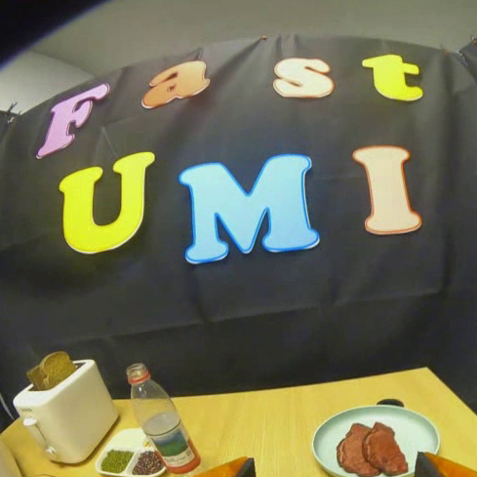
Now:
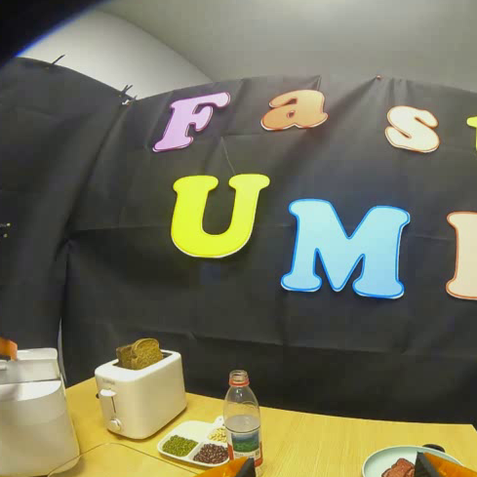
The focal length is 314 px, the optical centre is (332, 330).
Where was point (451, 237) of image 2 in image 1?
[360, 174]
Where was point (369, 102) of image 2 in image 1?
[254, 61]
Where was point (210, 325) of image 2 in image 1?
[124, 321]
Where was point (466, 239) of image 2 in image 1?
[377, 173]
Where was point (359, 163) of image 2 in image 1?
[249, 119]
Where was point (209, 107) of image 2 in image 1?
[88, 102]
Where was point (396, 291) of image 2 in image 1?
[311, 239]
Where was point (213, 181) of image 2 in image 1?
[97, 172]
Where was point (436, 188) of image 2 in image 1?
[336, 129]
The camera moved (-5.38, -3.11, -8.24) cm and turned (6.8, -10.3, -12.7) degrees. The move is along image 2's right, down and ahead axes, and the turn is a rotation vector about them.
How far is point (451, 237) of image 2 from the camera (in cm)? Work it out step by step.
Match in image 1: (360, 174)
Lens distortion: too large to triangulate
Depth by eye ≈ 83.1 cm
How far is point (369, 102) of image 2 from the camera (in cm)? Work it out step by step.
Match in image 1: (254, 61)
Lens distortion: too large to triangulate
Depth by eye ≈ 82.6 cm
